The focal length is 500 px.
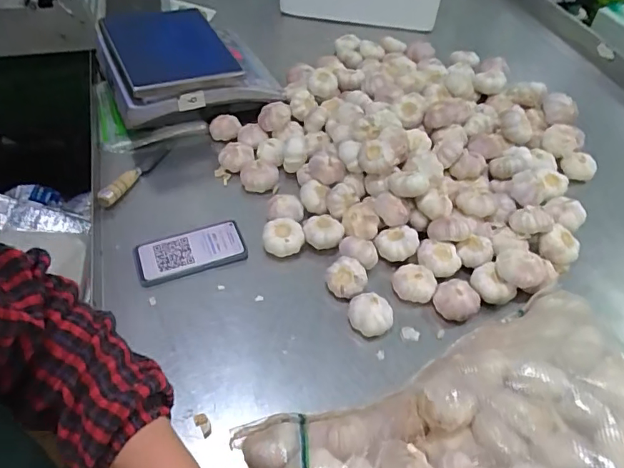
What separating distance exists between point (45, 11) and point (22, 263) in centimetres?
82.5

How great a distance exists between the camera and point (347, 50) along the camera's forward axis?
1.03 meters

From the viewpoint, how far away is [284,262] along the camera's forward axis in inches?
29.40

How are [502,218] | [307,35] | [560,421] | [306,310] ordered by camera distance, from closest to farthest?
[560,421] < [306,310] < [502,218] < [307,35]

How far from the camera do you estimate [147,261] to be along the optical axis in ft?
2.34

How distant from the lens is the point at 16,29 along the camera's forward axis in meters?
0.95

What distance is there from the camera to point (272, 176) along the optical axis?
823mm

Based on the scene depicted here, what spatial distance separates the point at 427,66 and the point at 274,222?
1.660ft

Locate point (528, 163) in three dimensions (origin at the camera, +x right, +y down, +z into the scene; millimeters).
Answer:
(350, -114, 827)

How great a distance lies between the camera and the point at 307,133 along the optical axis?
2.875 feet

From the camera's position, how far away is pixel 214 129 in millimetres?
881

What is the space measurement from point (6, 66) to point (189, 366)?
0.77 metres

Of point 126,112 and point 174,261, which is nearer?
point 174,261

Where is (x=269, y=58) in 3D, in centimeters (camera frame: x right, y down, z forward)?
(-10.5, -43.5, 122.6)

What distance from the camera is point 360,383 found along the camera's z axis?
625 mm

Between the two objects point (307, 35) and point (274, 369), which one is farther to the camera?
point (307, 35)

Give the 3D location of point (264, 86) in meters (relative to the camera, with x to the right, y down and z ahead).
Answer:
(-0.088, -0.273, 0.914)

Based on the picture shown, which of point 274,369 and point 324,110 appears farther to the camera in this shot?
point 324,110

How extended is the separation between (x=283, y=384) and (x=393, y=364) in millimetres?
146

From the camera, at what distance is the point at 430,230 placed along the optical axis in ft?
2.46

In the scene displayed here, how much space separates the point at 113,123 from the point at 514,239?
0.71 metres

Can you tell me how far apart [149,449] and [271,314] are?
354 millimetres

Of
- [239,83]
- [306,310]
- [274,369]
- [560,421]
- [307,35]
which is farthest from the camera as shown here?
[307,35]
